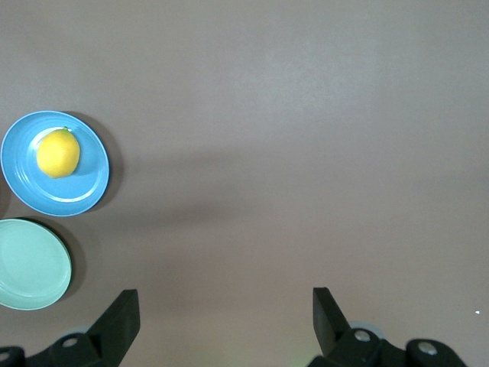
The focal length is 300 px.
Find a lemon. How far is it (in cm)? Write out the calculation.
Position in the image: (59, 152)
Edges: (42, 170), (75, 137)
Span in pixels = sqrt((75 - 42)^2 + (170 - 137)^2) = 47 px
Real span ≈ 8.0 cm
Distance = focal length * real span / span in pixels = 300 * 8.0 / 47 = 51.1 cm
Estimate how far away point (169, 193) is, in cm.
58.0
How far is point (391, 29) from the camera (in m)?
0.51
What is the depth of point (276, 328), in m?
0.64
